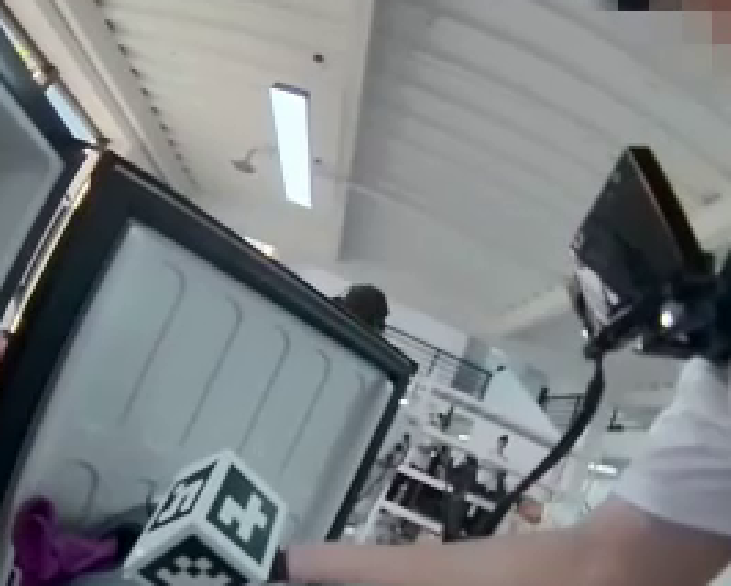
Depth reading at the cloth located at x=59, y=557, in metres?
Approximately 0.20m.
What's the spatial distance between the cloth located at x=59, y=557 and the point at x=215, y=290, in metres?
Approximately 0.24m.
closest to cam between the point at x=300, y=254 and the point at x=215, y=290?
The point at x=215, y=290.
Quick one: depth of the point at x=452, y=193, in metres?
Approximately 2.87m.
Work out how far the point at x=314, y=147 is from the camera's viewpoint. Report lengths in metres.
Approximately 2.96m.
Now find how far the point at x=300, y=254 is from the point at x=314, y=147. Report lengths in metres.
Approximately 1.37m.
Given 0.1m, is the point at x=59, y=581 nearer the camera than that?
No.
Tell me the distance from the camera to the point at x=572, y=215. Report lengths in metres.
Approximately 2.53m.
